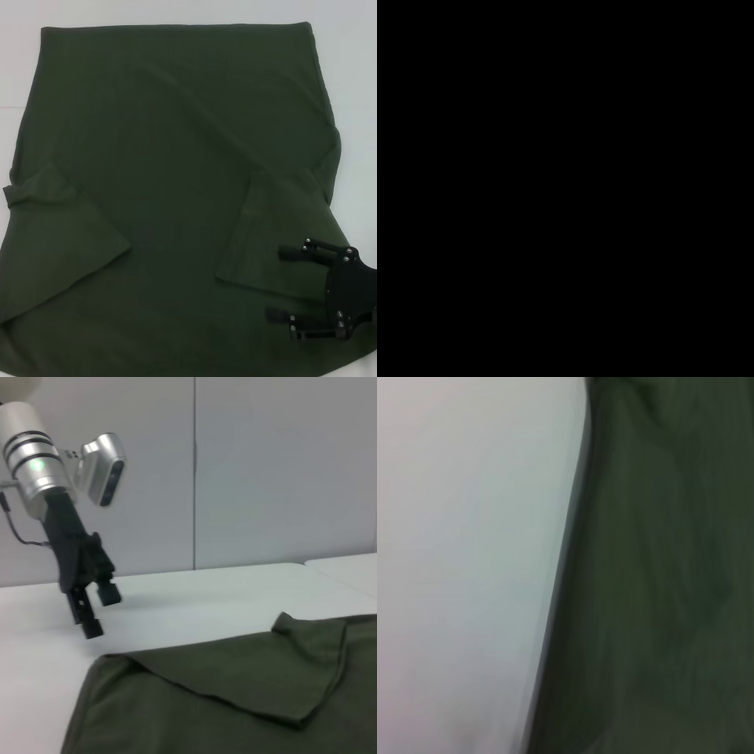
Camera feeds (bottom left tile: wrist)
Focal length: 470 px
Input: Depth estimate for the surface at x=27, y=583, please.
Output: 78.4 centimeters from the camera.
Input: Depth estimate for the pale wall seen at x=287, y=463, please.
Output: 85.7 centimeters from the camera.
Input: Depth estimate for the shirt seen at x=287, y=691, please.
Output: 42.8 centimeters from the camera.
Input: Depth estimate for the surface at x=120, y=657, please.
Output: 48.3 centimeters from the camera.
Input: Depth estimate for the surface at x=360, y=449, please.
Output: 88.9 centimeters from the camera.
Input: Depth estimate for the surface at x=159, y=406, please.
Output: 76.5 centimeters from the camera.
